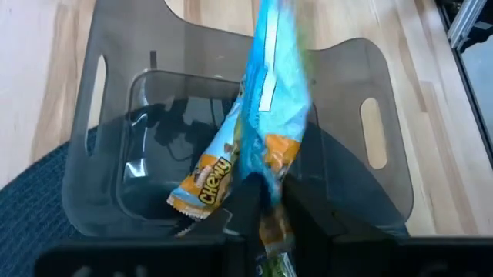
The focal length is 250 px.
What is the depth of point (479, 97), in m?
0.370
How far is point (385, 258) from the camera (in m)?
0.039
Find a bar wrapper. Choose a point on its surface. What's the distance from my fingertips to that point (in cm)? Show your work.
Where the fingertips would meet: at (271, 184), depth ≈ 11.0 cm
Bar wrapper: at (276, 107), depth ≈ 10.6 cm
Forward = object depth - fingertip depth = 10.6 - 11.0 = -0.4 cm
Right of the fingertips ≈ 0.2 cm
Down from the fingertips ≈ -3.3 cm
Total distance = sqrt(forward^2 + right^2 + down^2) = sqrt((-0.4)^2 + 0.2^2 + (-3.3)^2) = 3.3 cm
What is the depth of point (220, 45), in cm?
18.9
